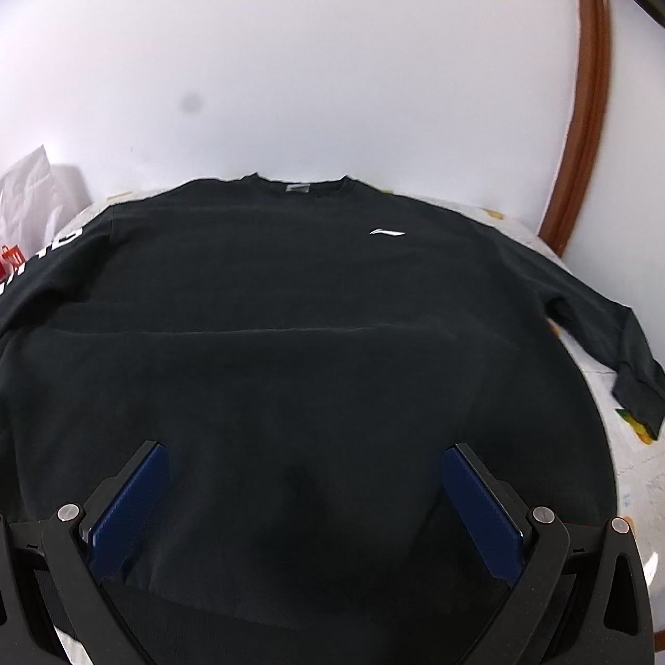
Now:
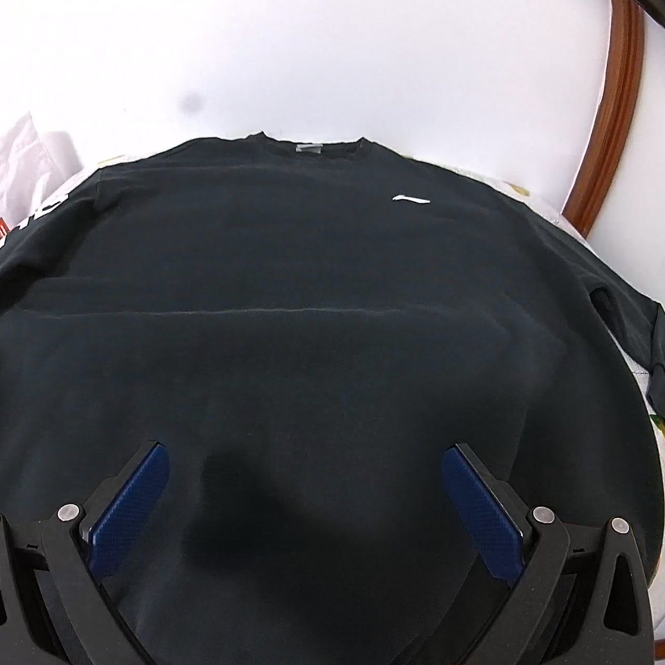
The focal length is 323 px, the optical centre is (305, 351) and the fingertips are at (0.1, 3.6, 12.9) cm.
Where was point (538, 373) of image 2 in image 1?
[495, 375]
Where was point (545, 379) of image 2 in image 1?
[500, 380]
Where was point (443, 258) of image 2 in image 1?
[411, 283]
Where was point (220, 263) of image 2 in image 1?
[223, 293]
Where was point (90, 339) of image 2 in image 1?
[116, 353]
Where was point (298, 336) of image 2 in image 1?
[288, 349]
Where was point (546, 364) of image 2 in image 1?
[503, 368]
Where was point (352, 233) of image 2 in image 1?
[334, 265]
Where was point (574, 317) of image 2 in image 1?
[530, 326]
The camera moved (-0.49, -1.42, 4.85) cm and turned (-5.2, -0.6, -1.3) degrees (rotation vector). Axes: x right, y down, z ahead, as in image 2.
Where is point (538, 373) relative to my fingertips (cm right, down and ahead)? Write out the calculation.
Same point in image 1: (495, 375)
Lens distortion: too large to triangulate
Estimated depth ≈ 17.0 cm
Right of the camera ≈ 15.2 cm
Down from the camera ≈ 1.4 cm
Offset = (right, down, depth) - fingertips = (15.2, 1.4, 17.0) - (0.1, 3.6, 12.9) = (15.1, -2.2, 4.1) cm
Is that point where the fingertips would close? no
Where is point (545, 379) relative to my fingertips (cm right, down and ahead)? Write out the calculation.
Same point in image 1: (500, 380)
Lens distortion: too large to triangulate
Estimated depth ≈ 16.8 cm
Right of the camera ≈ 15.7 cm
Down from the camera ≈ 1.8 cm
Offset = (right, down, depth) - fingertips = (15.7, 1.8, 16.8) - (0.1, 3.6, 12.9) = (15.6, -1.8, 3.9) cm
Is that point where the fingertips would close? no
